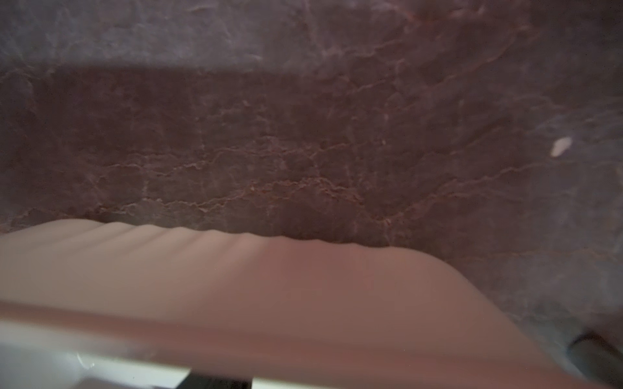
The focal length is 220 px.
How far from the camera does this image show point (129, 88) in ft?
0.307

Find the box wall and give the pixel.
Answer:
[303,286]

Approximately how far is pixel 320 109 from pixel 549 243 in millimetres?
112

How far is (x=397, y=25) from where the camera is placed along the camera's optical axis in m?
0.079

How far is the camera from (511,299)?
0.333 ft

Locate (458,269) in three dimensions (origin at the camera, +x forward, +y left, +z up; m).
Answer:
(0.100, -0.070, -0.033)

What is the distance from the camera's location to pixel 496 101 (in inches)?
3.23

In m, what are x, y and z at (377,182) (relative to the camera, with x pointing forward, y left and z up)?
(0.094, -0.030, 0.004)

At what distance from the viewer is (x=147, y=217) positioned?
10.9 centimetres

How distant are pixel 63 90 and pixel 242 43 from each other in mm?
84

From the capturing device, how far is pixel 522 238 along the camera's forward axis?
94mm

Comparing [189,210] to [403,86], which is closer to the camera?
[403,86]

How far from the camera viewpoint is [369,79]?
0.084 meters

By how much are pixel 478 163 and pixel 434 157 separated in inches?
0.69

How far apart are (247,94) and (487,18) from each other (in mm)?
91

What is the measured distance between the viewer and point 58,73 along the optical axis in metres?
0.095
